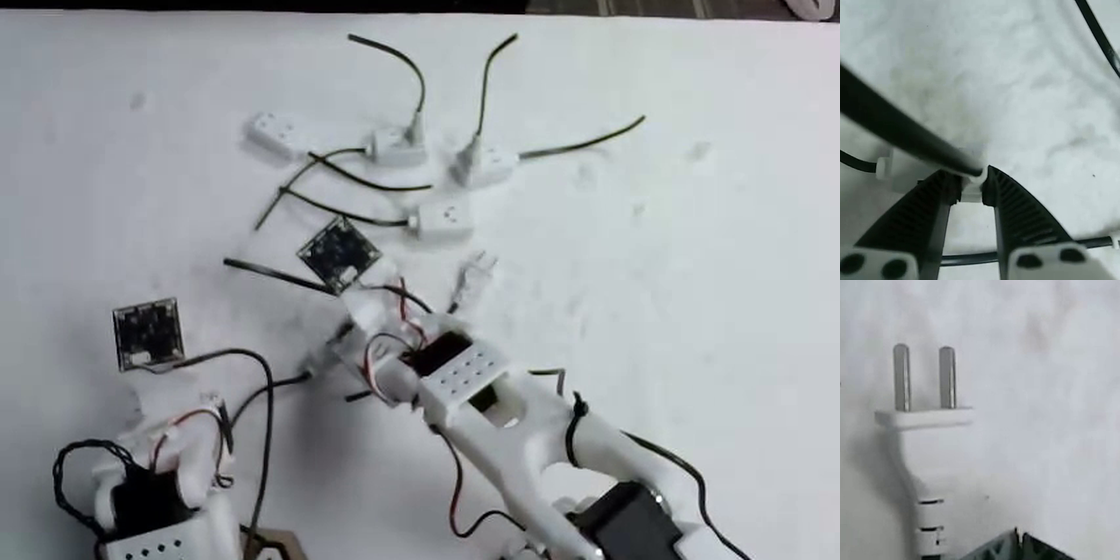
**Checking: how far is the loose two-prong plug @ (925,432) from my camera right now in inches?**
4.7 inches, roughly.

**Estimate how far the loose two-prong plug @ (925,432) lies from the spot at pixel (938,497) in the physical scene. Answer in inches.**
That's roughly 0.6 inches.

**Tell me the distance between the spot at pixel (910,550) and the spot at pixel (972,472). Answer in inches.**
~0.9 inches

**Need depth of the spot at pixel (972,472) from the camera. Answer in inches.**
Estimated at 5.1 inches.

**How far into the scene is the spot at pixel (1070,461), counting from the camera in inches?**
Around 5.0 inches.

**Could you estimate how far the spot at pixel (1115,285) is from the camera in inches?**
I'd say 5.2 inches.

